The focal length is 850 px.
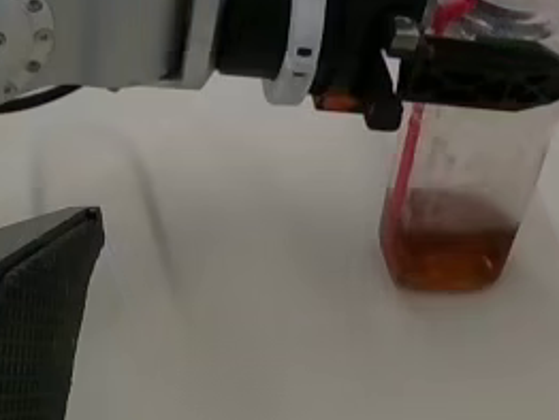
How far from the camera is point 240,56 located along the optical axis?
11.97 inches

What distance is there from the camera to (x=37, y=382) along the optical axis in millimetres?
81

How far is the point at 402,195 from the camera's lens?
362mm

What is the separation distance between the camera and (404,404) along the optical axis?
35.5 centimetres

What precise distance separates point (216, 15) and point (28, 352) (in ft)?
0.735

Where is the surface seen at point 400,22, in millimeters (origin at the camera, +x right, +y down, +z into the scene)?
(42, -66, 294)

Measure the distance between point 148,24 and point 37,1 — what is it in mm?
39

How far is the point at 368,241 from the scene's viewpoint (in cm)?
41.5

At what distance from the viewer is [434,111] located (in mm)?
322

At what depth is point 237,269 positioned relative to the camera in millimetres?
399

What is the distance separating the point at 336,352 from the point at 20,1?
0.656 feet

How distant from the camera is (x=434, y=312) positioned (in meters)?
0.389

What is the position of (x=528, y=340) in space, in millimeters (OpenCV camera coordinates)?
(112, 58, 382)

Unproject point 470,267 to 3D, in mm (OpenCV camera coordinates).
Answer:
(87, 26, 386)

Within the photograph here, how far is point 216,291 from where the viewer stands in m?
0.389

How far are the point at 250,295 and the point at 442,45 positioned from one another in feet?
0.497
